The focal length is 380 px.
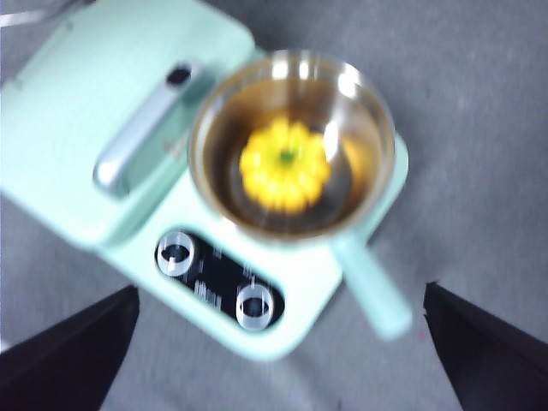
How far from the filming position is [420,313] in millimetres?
400

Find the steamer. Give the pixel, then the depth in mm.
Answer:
(229, 184), 312 mm

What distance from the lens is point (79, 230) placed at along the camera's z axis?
335 mm

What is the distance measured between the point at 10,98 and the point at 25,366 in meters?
0.363

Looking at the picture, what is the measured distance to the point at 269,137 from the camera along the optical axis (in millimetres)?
322

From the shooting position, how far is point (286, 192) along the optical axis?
30.5cm

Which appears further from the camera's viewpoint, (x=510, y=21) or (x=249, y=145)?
(x=510, y=21)

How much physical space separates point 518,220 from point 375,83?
8.42 inches

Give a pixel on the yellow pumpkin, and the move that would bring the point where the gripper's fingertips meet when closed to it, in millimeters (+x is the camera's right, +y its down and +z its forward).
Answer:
(284,165), offset (2, -61, 189)

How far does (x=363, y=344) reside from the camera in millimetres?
396

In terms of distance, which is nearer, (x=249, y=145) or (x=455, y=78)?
(x=249, y=145)

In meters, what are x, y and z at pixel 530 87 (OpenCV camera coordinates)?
(0.281, -0.131, 0.436)

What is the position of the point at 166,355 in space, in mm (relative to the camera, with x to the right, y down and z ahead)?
(-117, 155, 398)

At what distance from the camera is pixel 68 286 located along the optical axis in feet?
1.352

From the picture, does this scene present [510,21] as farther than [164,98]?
Yes

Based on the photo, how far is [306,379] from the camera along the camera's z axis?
390 millimetres

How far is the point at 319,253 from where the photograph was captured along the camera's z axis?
1.174 ft

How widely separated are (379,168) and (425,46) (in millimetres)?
246

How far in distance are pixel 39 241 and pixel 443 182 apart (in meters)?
0.443
